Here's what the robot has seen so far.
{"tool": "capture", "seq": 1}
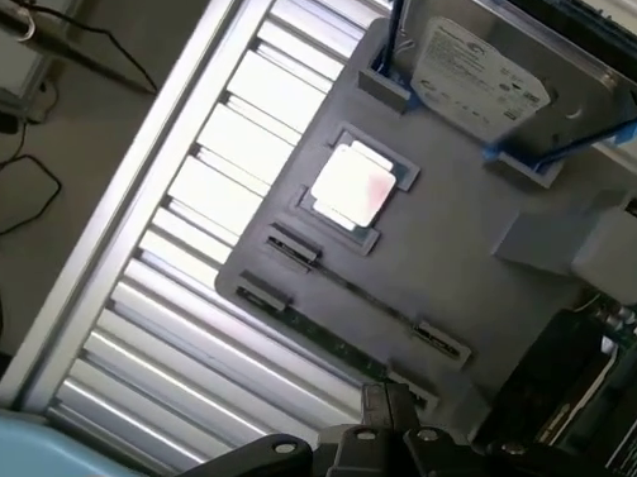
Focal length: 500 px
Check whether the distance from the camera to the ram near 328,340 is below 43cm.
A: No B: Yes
B
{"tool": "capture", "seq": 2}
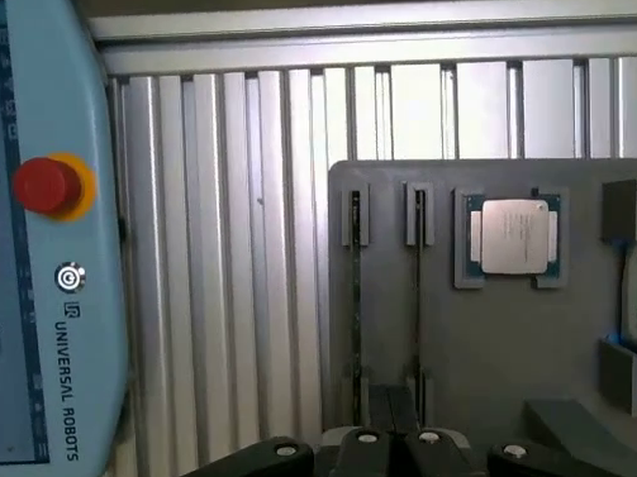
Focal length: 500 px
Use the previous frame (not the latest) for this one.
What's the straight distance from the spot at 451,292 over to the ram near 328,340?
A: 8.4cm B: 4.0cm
A
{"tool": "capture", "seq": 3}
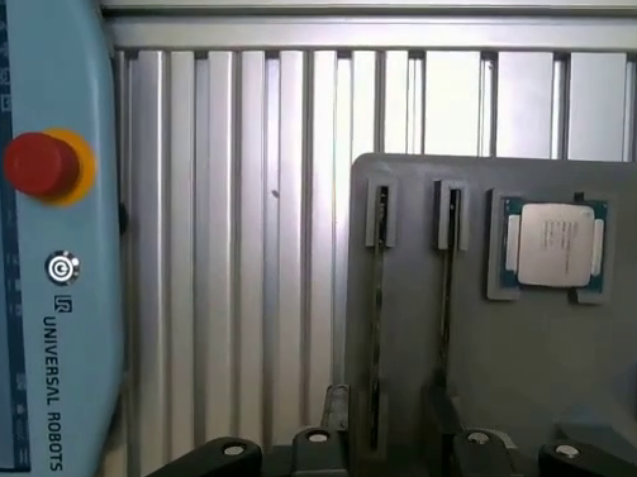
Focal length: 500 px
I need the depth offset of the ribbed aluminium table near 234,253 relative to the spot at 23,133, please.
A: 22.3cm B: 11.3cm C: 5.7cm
C
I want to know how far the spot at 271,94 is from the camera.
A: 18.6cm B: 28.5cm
B
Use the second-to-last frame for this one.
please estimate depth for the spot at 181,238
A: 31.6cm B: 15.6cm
A
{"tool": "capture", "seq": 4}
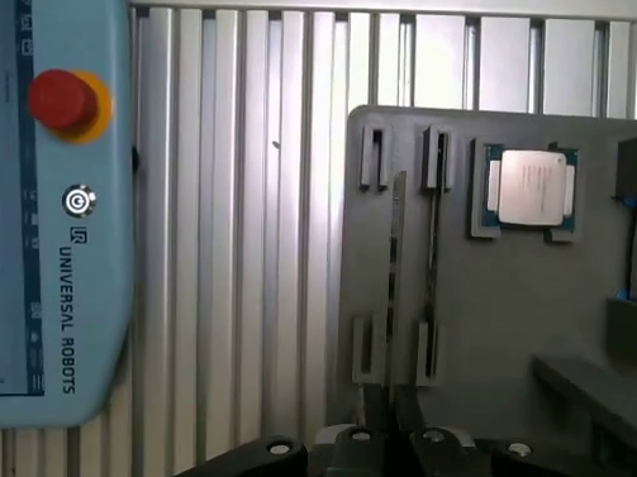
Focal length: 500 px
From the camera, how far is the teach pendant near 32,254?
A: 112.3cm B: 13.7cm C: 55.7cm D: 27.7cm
D
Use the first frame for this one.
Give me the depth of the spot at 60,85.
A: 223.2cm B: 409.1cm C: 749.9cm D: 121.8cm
D
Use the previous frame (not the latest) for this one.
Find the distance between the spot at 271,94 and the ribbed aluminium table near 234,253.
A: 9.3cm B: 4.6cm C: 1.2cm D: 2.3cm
A
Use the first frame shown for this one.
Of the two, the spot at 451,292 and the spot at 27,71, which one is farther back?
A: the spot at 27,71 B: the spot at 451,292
A
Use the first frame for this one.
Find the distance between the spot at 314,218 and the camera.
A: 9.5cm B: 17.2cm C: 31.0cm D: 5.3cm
C
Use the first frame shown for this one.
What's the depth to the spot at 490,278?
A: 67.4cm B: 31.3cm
B
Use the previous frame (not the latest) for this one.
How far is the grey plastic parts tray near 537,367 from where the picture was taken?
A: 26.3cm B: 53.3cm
A
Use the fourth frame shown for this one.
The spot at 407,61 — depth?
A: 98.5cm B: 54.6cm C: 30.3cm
C
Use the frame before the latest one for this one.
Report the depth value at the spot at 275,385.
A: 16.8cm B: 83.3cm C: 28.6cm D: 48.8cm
C
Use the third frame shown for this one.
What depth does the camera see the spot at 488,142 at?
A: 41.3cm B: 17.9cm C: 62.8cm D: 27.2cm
D
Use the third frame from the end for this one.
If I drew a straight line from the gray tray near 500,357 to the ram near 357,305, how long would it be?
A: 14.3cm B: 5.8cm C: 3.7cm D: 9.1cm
D
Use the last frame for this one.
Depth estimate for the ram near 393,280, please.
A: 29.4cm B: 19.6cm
A
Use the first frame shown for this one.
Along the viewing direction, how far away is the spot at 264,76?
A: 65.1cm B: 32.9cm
B
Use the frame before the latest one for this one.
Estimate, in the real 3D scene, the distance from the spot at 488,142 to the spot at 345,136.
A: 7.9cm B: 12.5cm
A
